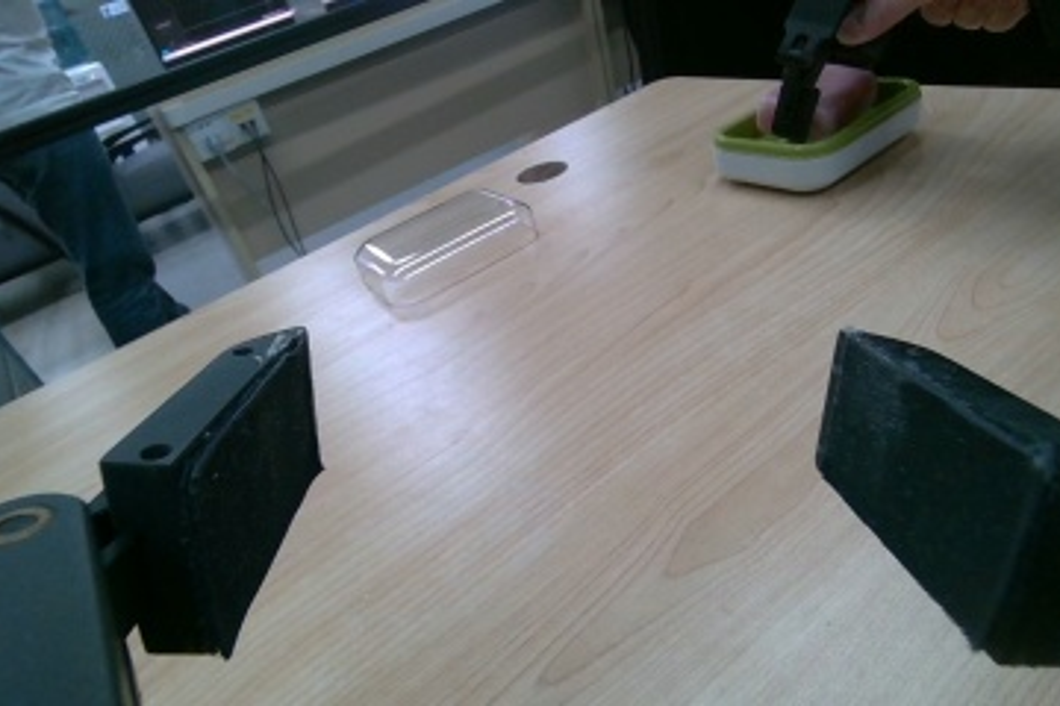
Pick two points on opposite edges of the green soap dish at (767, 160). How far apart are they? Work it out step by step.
Physical size ≈ 14.0 cm
Edges: (721, 169), (917, 116)
Size in the image = √((917 - 721)² + (169 - 116)²) = 203 px
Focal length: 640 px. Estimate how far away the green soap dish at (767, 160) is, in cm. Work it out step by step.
Distance = focal length × physical size / size in the image = 640 × 14.0 / 203 = 44.1 cm
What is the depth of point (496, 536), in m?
0.276
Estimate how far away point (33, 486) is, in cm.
41.8
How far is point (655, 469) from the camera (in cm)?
28.1
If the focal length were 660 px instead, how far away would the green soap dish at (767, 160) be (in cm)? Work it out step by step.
Distance = focal length × physical size / size in the image = 660 × 14.0 / 203 = 45.5 cm
